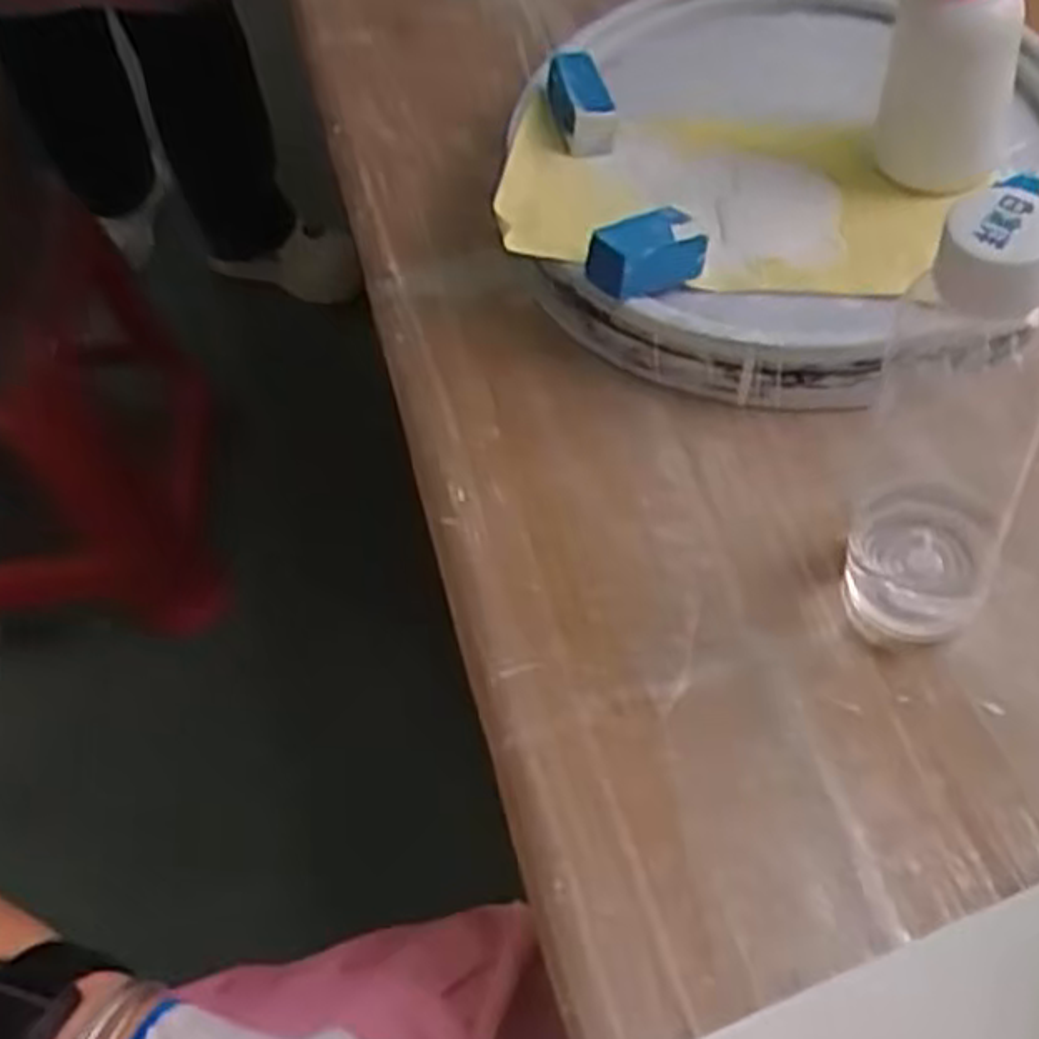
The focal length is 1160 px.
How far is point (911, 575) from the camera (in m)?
0.440
